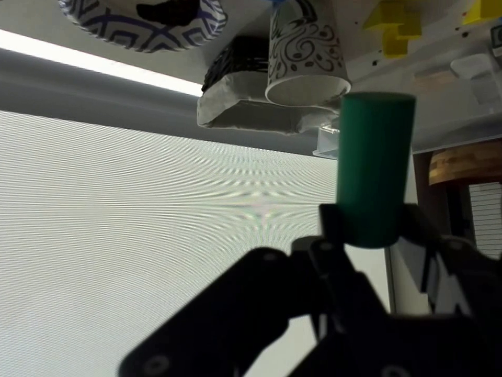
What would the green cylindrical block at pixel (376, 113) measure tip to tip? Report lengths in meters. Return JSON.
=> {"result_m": 0.059}
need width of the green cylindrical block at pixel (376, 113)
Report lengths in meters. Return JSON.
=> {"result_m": 0.026}
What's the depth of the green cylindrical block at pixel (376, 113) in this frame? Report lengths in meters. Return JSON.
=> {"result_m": 0.136}
